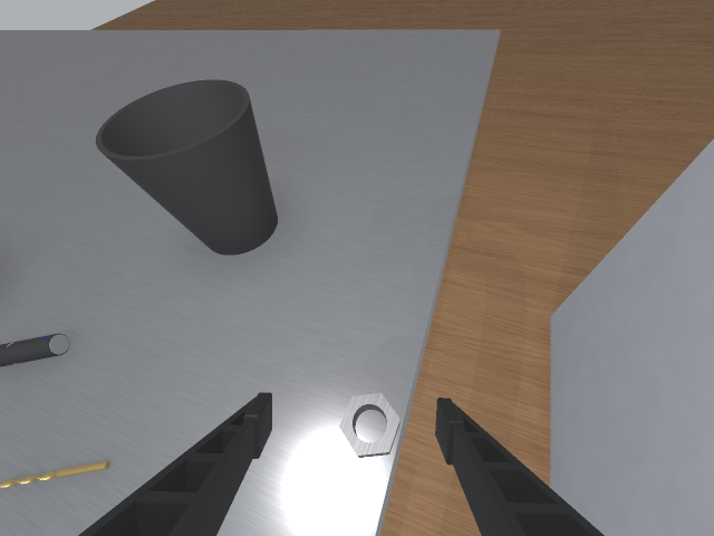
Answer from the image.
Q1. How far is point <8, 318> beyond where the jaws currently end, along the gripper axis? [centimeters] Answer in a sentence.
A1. Along the tool axis, point <8, 318> sits beyond the tool tip by 9.0 cm.

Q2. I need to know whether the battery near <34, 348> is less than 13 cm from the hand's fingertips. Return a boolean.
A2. False

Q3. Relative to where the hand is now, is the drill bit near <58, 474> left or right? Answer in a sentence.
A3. To grasp the drill bit near <58, 474>, the jaws have to slide left.

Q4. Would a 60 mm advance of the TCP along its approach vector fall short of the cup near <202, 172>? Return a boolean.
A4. False

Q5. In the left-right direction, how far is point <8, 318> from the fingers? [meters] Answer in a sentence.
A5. Laterally, point <8, 318> lies away from the gripper tips by 0.256 m left.

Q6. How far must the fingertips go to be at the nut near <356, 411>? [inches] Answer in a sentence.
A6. From the end effector fingertips to the nut near <356, 411> it is 0.7 in.

